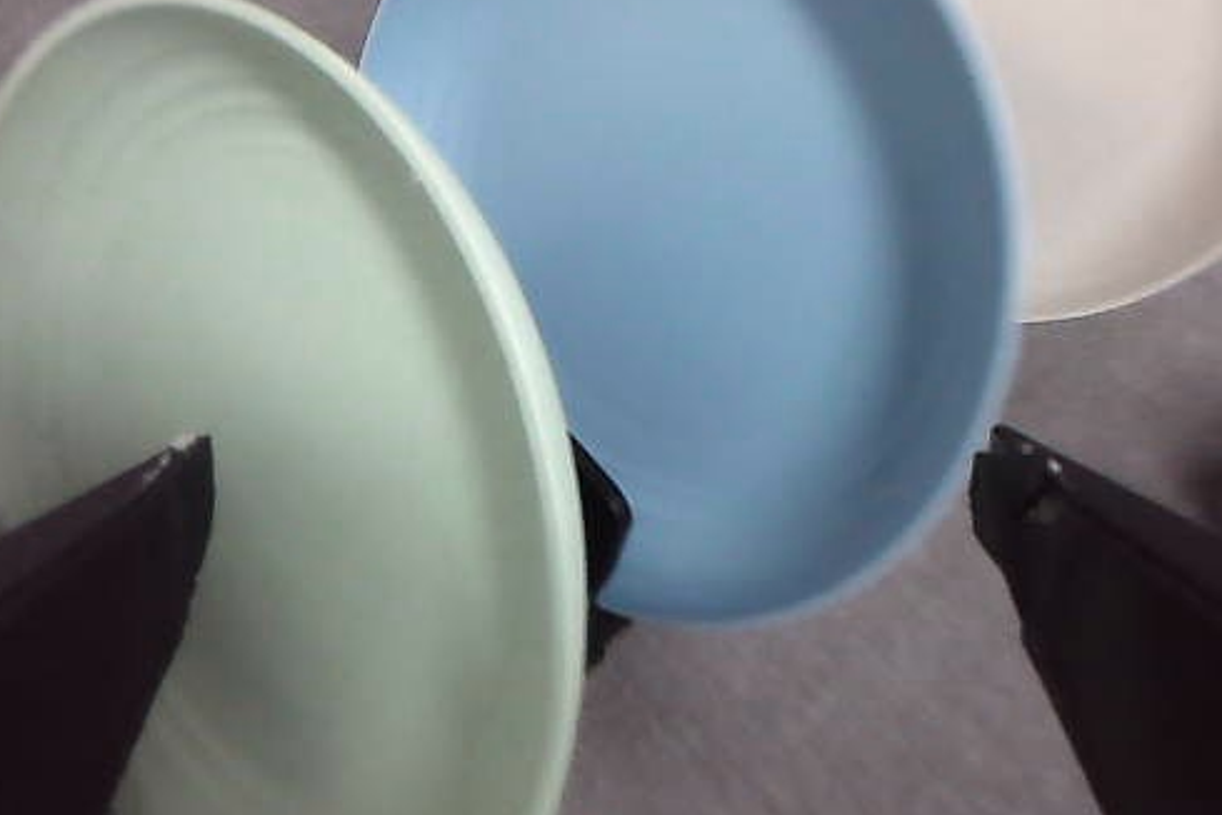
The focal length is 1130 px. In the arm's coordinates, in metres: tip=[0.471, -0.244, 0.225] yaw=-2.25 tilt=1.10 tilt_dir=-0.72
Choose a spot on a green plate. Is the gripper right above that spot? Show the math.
Green plate: at (208, 238)
Spot straight below the gripper: (567, 690)
Gap right in the image: about -0.082 m
Gap up in the image: about 0.101 m
Image right, in the arm's axes = (cos(yaw), sin(yaw)) = (cos(-2.25), sin(-2.25)) = (-0.628, -0.778)
Image up, in the arm's axes = (-sin(yaw), cos(yaw)) = (0.778, -0.628)
Move = gap right * image right + gap up * image up = -0.082 * (-0.628, -0.778) + 0.101 * (0.778, -0.628) = (0.130, 0.000) m
Target = tip + move = (0.471, -0.244) + (0.130, 0.000) = (0.601, -0.244) m
Distance to move = sqrt(0.130^2 + 0.000^2) = 0.130 m
Lined up (within 0.02 m)? 0.130 >= 0.02, so no
